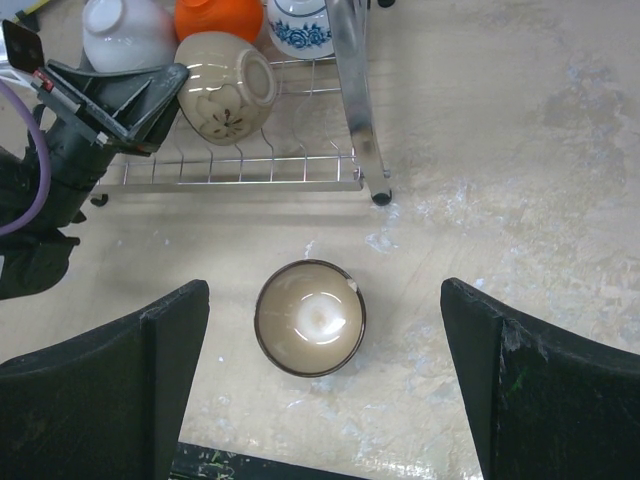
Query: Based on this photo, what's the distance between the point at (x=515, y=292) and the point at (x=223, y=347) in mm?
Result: 326
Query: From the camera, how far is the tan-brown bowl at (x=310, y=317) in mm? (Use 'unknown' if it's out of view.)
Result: 429
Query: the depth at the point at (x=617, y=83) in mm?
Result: 416
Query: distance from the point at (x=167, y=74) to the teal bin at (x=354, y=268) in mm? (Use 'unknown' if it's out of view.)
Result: unknown
